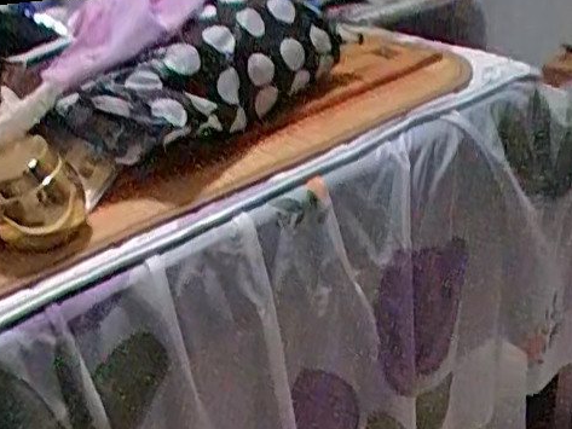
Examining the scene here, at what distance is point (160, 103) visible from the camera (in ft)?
1.71

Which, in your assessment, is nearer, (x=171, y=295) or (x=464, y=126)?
(x=171, y=295)

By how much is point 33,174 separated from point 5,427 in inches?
6.93

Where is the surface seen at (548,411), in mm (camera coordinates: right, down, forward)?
(292, 220, 774)

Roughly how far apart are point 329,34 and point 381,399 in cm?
34.2

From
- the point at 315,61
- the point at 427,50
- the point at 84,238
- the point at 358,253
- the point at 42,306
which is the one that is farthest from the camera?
the point at 427,50

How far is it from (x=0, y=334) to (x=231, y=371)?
17.2cm

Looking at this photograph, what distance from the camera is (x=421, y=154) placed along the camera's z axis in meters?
0.60

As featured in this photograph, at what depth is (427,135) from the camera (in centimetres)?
60.1

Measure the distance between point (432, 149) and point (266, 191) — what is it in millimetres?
157

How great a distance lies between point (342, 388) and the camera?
623 millimetres

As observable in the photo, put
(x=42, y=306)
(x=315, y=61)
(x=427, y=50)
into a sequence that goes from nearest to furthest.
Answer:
1. (x=42, y=306)
2. (x=315, y=61)
3. (x=427, y=50)

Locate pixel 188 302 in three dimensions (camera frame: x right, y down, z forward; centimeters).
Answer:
(-7.2, 6.5, 50.5)

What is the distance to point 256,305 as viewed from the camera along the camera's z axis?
1.725ft

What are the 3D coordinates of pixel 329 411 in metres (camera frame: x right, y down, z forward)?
(0.040, 0.183, 0.638)

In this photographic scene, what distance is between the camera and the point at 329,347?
608 millimetres

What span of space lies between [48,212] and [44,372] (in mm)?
114

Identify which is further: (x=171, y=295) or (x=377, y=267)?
(x=377, y=267)

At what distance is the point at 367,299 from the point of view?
1.938 ft

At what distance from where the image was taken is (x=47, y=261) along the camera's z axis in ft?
1.59

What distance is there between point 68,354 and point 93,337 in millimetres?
20

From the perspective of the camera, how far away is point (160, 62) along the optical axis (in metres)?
0.57

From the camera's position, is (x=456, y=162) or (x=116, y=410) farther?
(x=456, y=162)
